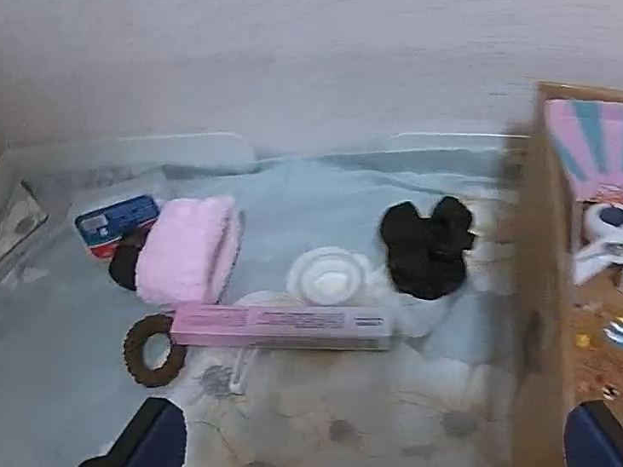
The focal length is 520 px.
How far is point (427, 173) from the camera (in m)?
0.389
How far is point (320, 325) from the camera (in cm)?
30.3
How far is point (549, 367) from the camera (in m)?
0.198
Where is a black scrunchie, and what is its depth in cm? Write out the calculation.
Location: (425, 262)
Edge pixels: (387, 254), (473, 244)
Size in the image = sqrt((473 - 387)**2 + (254 - 244)**2) = 87 px
Physical size ~ 5.1 cm
Depth = focal length * physical size / size in the image = 520 * 5.1 / 87 = 30.5 cm
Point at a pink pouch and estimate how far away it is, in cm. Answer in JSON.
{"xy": [189, 254], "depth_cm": 31.9}
